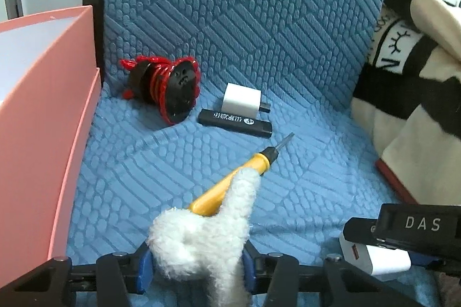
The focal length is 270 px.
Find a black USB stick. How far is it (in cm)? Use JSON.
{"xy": [234, 121], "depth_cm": 29.3}
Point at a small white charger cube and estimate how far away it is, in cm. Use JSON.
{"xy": [241, 98], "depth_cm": 29.7}
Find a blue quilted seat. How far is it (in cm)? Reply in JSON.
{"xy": [134, 176], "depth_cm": 23.5}
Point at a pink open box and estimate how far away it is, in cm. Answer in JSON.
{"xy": [20, 156], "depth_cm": 11.6}
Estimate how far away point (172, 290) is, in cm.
17.2
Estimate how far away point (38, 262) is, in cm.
12.8
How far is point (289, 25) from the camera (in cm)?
28.4
